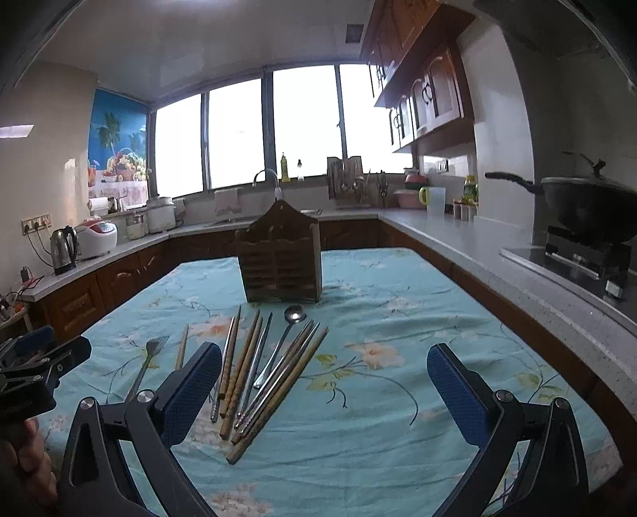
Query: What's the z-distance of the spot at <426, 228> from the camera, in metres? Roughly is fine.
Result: roughly 0.81 m
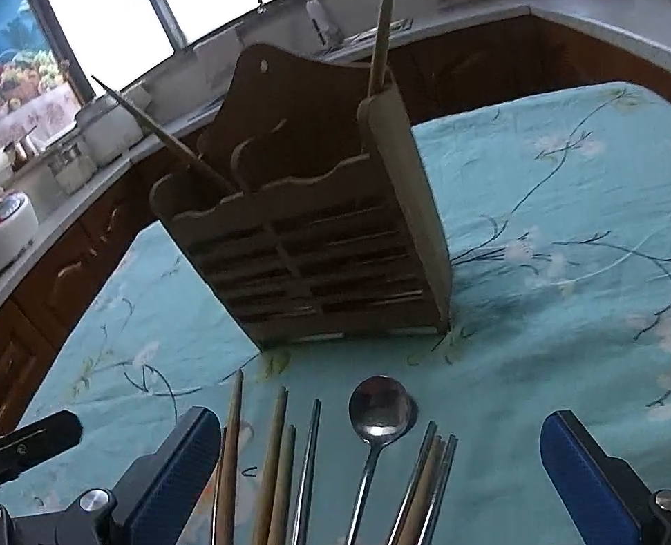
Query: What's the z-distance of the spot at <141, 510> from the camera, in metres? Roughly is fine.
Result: roughly 0.07 m
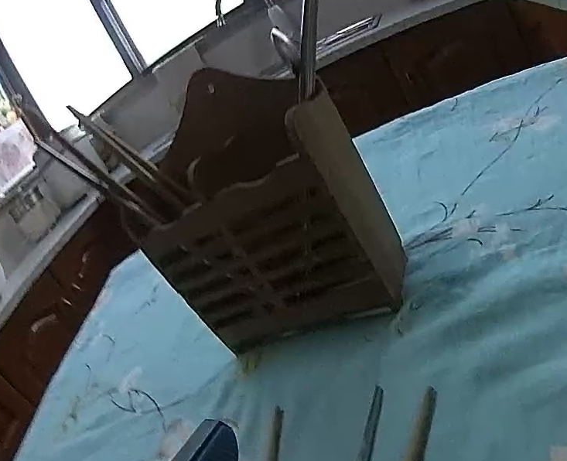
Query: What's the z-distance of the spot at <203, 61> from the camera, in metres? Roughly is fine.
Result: roughly 1.86 m
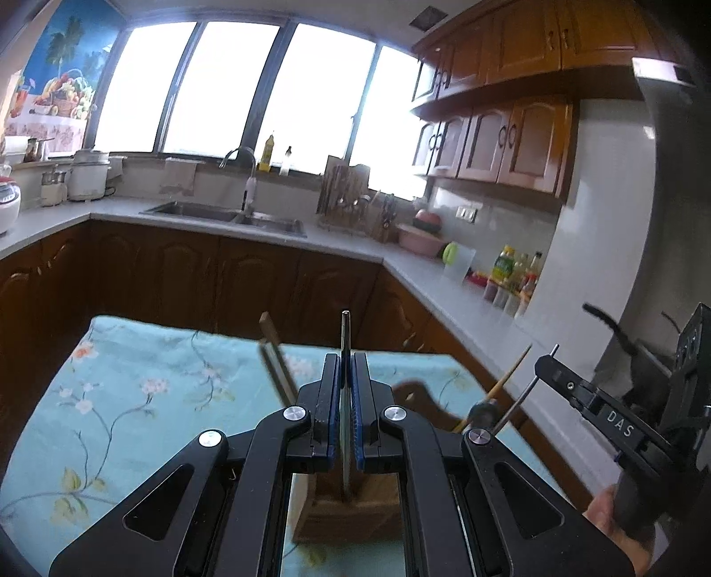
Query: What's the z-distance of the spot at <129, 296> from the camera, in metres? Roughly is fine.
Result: roughly 1.03 m
